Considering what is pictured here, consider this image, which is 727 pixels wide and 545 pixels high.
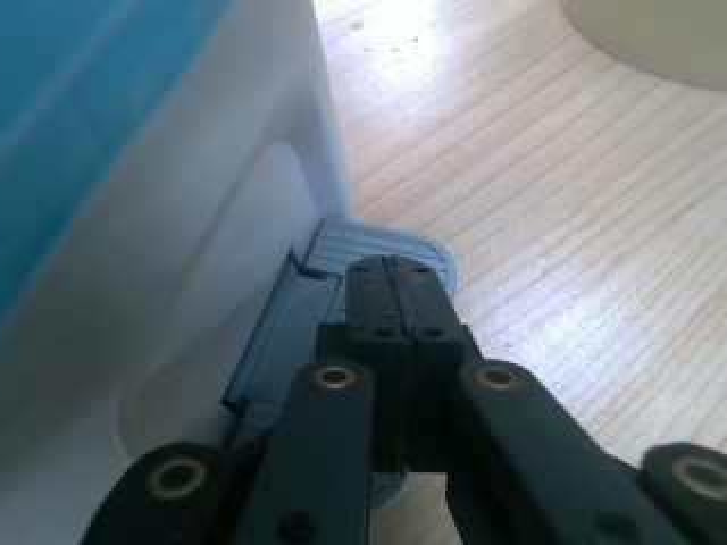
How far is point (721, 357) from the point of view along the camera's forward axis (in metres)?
0.125

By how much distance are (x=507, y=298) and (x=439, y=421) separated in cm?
7.0

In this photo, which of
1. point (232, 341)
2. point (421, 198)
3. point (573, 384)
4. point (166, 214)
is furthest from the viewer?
point (421, 198)

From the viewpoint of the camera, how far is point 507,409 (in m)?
0.065

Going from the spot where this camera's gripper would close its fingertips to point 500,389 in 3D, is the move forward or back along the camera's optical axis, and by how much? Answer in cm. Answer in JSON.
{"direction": "back", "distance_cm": 4.4}

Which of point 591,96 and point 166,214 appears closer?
point 166,214

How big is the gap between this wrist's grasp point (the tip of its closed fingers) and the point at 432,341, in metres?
0.037

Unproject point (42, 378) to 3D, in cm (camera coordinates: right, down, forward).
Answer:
(-4.3, 1.4, 6.3)

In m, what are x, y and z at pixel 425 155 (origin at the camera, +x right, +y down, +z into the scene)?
(0.022, -0.041, 0.174)

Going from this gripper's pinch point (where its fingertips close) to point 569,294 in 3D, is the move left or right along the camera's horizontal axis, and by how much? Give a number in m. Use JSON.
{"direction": "right", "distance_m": 0.054}

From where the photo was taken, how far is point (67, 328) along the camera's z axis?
6.4 centimetres

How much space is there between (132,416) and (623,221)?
14.0 cm

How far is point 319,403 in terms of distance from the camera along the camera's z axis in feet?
0.214

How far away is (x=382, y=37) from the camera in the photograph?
214 millimetres

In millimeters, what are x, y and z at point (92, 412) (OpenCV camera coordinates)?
(-43, 22, 75)

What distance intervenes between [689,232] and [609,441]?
6.6cm

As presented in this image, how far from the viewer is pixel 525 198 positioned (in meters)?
0.159

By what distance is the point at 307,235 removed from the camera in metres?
0.123

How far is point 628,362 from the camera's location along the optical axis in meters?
0.128

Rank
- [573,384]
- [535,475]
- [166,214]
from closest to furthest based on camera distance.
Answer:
[535,475] → [166,214] → [573,384]

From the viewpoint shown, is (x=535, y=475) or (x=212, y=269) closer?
(x=535, y=475)

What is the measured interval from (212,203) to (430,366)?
4.6 centimetres

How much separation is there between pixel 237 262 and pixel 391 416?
0.151ft

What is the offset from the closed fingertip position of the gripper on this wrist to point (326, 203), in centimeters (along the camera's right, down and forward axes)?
(-1.3, -2.5, 1.0)

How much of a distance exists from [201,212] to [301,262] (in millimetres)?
40

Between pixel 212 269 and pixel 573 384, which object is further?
pixel 573 384

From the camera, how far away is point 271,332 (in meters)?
0.106
